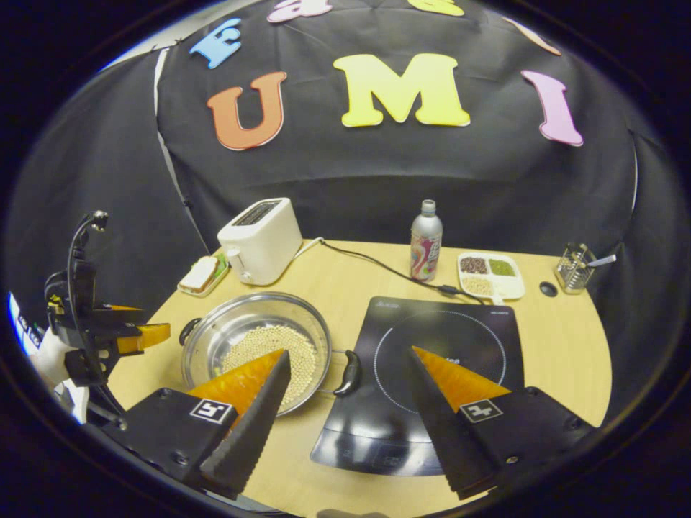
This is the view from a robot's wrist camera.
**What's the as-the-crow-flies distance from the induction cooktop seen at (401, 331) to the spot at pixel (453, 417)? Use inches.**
Straight line: 12.4 inches.

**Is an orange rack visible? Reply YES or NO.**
NO

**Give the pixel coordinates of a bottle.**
(426, 242)

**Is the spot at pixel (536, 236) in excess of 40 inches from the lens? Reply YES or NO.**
NO

